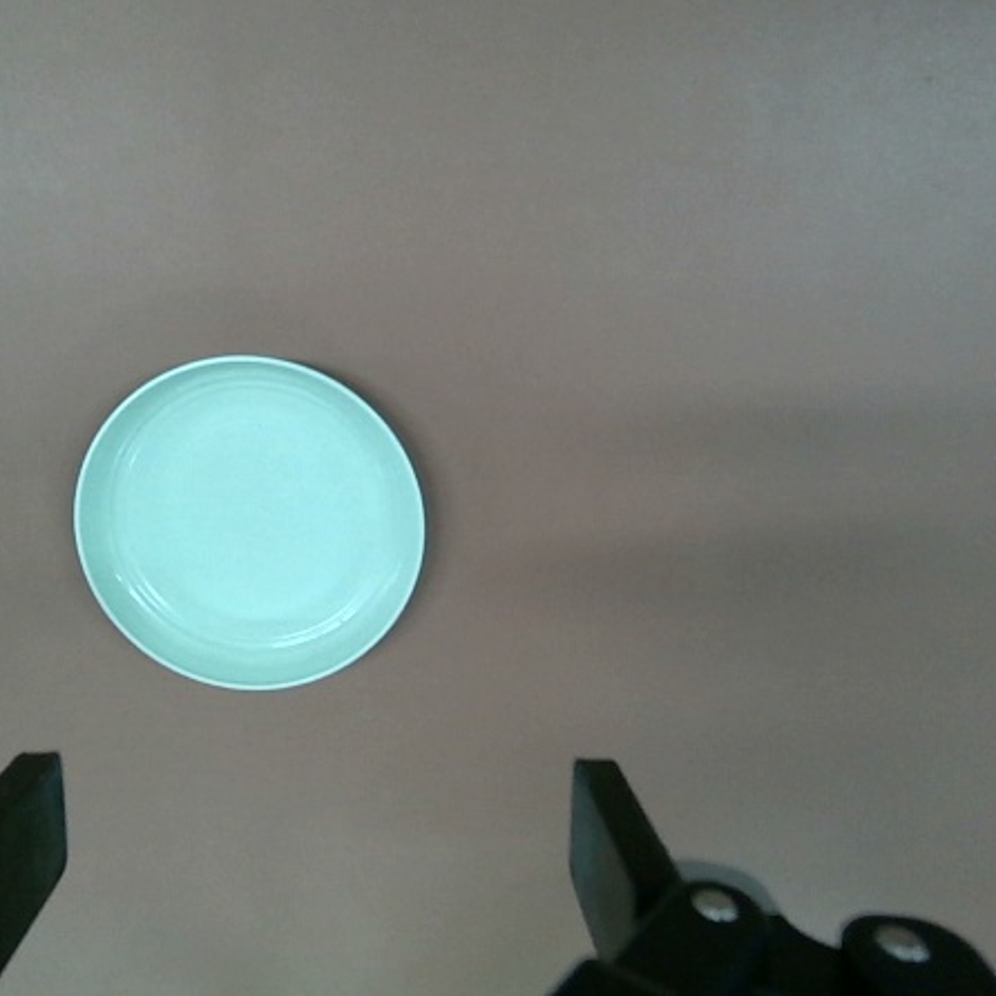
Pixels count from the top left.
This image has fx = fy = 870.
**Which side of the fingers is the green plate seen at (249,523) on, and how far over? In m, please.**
My estimate is 0.065 metres to the left.

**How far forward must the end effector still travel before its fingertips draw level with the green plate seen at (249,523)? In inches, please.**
Estimated 13.6 inches.

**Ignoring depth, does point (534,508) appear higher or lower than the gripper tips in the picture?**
Point (534,508) is higher in the picture.

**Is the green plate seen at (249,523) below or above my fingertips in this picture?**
The green plate seen at (249,523) appears above the fingertips in the picture.

